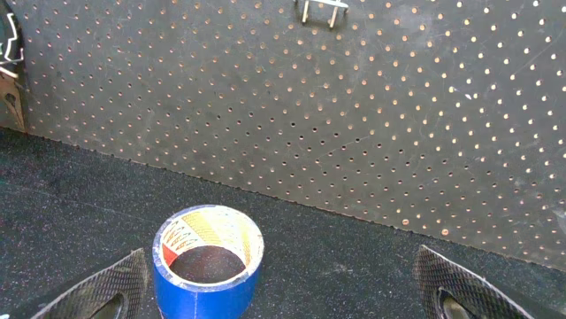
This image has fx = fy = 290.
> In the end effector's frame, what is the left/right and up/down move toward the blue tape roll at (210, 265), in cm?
left: 7.0 cm, down: 14.2 cm
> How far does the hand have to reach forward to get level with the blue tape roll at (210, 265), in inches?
around 4.8 in
